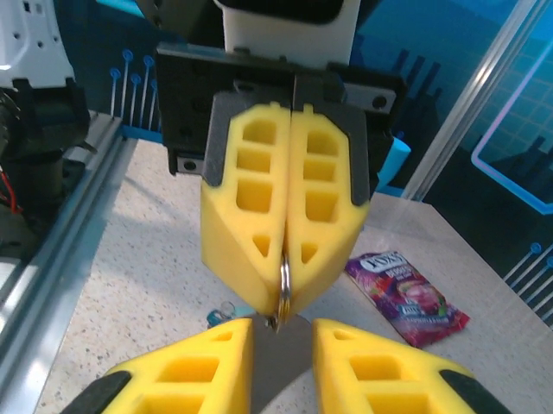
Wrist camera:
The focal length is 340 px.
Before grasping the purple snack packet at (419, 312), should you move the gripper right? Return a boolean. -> true
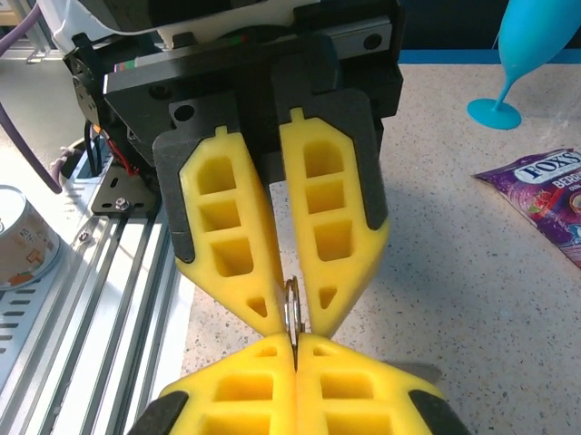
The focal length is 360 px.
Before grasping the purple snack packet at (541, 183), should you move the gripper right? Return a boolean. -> true
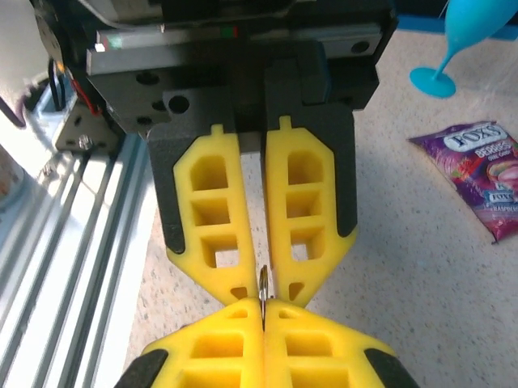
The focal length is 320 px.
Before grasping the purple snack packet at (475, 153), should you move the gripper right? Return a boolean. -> true
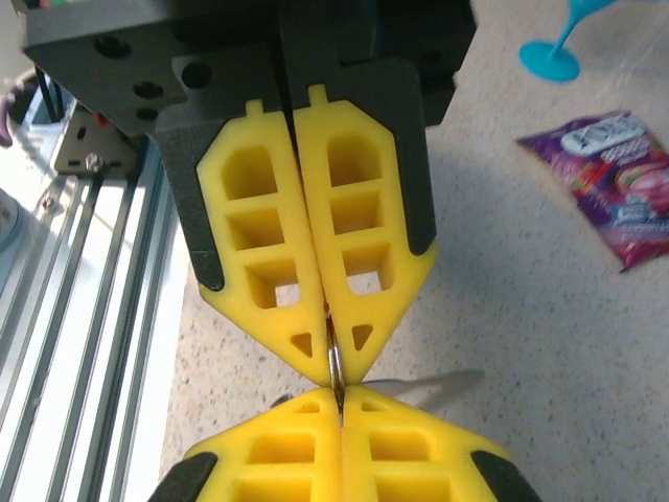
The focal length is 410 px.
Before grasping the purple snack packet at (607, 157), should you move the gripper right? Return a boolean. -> true
